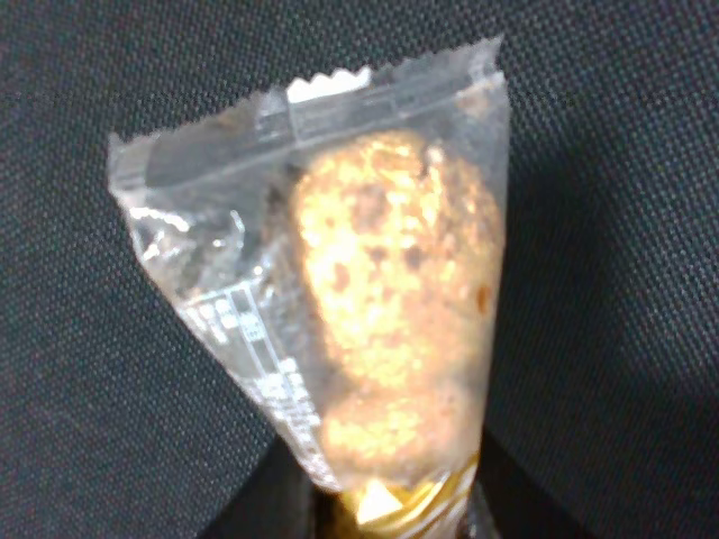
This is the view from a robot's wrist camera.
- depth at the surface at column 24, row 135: 17 cm
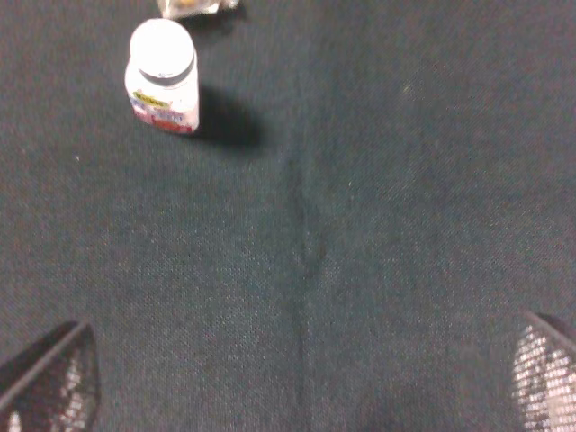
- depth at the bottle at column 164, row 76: 27 cm
